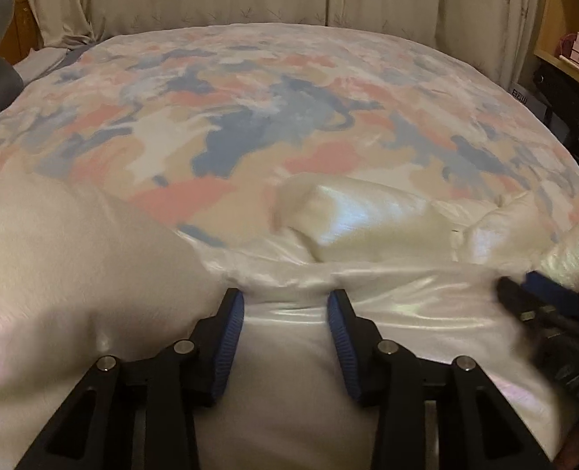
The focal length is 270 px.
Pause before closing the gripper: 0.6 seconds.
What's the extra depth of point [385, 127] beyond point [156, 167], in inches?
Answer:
3
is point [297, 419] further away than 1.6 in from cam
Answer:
yep
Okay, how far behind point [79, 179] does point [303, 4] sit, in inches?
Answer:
26
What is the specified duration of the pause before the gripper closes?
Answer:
0.6 seconds
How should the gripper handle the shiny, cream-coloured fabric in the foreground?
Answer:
It should pinch a raised fold gently and lift slowly to avoid snagging the material.
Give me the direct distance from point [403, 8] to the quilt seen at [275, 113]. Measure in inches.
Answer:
47
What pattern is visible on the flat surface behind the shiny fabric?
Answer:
Blotchy pastel patches
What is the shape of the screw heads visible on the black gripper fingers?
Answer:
Round
